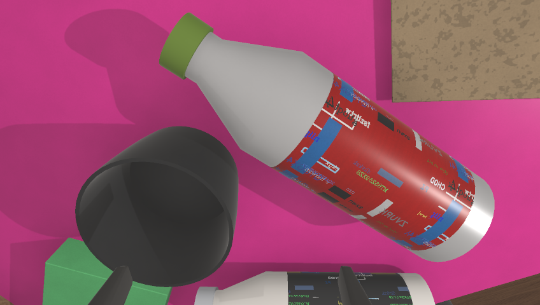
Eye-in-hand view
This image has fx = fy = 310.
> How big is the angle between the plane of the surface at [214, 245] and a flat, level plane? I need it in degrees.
87 deg
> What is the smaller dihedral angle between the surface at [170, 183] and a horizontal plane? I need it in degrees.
0 deg
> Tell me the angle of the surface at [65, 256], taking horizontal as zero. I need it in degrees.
90 deg
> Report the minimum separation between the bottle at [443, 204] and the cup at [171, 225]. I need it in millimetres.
17 mm
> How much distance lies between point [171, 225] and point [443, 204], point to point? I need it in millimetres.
176 mm
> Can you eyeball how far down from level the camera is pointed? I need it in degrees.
66 deg
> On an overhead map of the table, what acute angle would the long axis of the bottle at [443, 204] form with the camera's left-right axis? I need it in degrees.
33 deg
